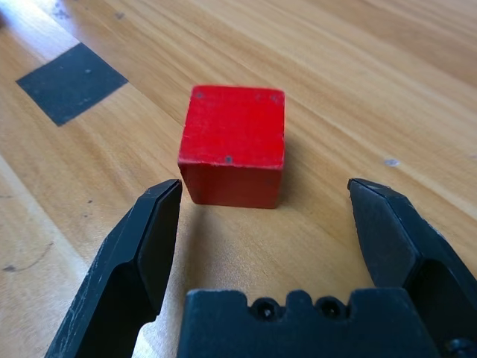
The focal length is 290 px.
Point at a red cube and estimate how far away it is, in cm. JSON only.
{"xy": [232, 134], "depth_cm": 11.2}
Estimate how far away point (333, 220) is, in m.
0.13
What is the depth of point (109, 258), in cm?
7.7
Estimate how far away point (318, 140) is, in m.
0.16
